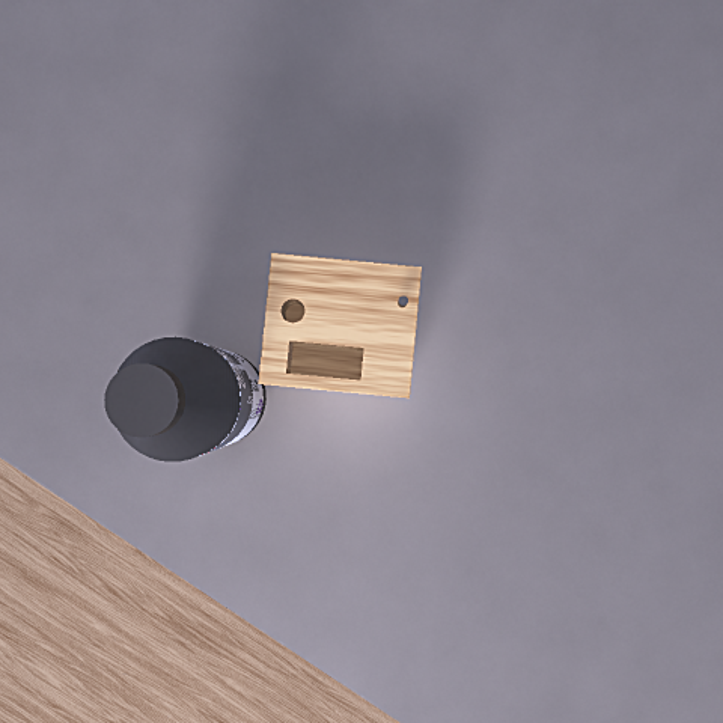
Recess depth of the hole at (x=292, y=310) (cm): 2.3
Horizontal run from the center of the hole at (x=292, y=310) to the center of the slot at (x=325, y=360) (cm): 3.1
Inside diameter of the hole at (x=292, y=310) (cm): 1.3
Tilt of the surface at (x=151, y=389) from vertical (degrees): 90
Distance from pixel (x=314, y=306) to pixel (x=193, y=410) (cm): 10.1
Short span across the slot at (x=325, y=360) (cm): 1.7
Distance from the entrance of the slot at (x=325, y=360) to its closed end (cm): 2.5
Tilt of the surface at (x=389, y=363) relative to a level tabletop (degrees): 0
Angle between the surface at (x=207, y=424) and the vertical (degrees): 26
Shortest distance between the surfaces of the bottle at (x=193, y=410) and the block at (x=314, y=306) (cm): 0.6
